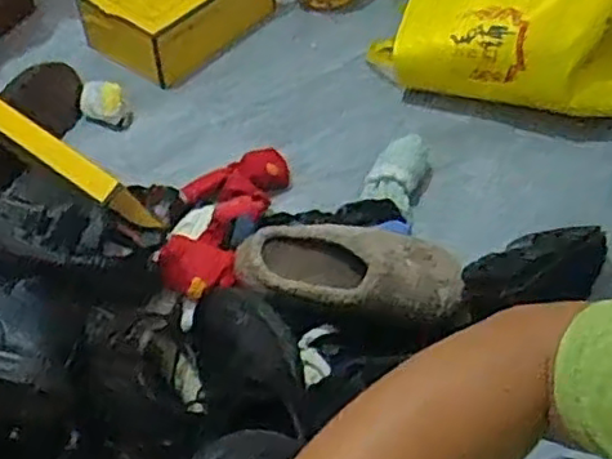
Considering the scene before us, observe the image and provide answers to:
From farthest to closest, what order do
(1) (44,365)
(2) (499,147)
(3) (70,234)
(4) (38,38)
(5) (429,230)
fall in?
(4) (38,38) → (2) (499,147) → (5) (429,230) → (3) (70,234) → (1) (44,365)

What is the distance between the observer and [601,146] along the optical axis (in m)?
1.187

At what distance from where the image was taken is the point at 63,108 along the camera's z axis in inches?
46.65

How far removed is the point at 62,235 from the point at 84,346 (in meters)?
0.134

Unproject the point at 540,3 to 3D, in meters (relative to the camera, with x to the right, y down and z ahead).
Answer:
(0.336, -0.324, 1.091)

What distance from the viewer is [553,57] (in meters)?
1.102

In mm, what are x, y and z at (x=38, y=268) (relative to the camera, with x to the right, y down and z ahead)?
(-283, 41, 850)

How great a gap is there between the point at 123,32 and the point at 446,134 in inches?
20.90

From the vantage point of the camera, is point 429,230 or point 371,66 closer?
point 429,230

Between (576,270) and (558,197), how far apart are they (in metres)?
0.249

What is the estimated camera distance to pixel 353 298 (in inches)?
34.01

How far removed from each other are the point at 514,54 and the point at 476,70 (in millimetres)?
60

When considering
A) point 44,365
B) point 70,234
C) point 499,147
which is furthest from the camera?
point 499,147

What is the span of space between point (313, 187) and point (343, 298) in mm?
269

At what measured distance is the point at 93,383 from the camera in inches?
30.32

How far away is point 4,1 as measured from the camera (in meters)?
1.286

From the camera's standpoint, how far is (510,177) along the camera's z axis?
1.147 m

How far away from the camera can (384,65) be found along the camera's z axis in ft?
4.079

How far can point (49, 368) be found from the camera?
0.751 m

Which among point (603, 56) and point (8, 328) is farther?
point (603, 56)

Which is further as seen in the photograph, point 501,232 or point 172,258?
point 501,232

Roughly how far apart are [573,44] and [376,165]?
0.332 m

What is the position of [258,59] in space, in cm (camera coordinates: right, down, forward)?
(-8.0, -28.4, 130.8)
